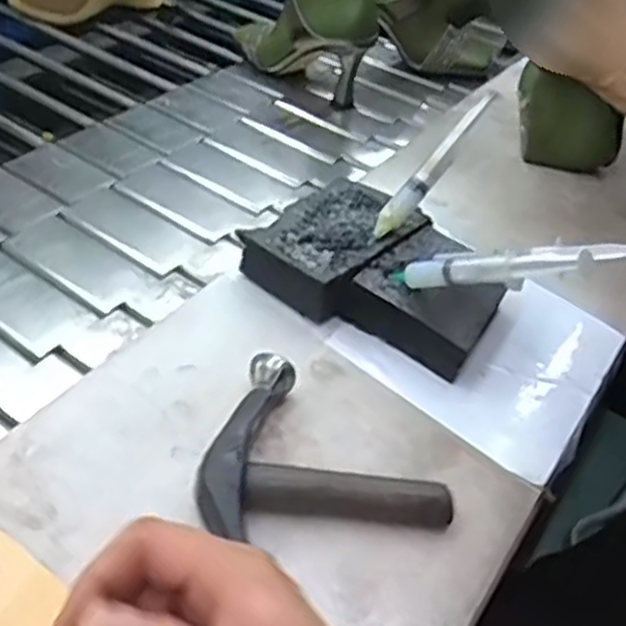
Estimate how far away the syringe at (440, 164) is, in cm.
54.2
